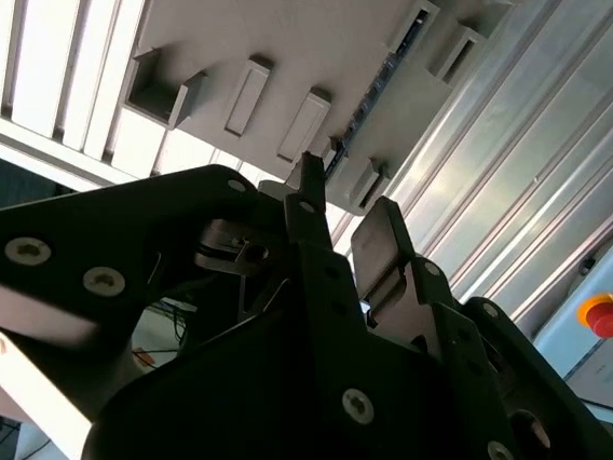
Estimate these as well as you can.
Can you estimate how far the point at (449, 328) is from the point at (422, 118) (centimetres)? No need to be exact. The vector from the point at (422, 118) to the point at (449, 328) has a length of 25 centimetres.
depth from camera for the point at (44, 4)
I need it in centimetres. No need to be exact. The z-distance from the camera to the point at (44, 4) is 29 centimetres.
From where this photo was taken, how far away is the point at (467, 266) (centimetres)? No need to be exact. In camera coordinates, the point at (467, 266) has a depth of 39 centimetres.
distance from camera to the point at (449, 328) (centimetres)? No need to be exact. The point at (449, 328) has a depth from the camera of 10 centimetres.
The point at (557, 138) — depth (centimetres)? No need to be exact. The distance between the camera and the point at (557, 138) comes out to 32 centimetres.
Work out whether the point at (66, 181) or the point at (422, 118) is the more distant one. Checking the point at (66, 181) against the point at (422, 118), the farther from the camera turns out to be the point at (66, 181).
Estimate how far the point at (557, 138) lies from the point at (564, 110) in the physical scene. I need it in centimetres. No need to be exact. The estimated distance from the point at (557, 138) to the point at (564, 110) is 2 centimetres.
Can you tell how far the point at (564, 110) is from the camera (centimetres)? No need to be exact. From the lens, the point at (564, 110) is about 31 centimetres away.
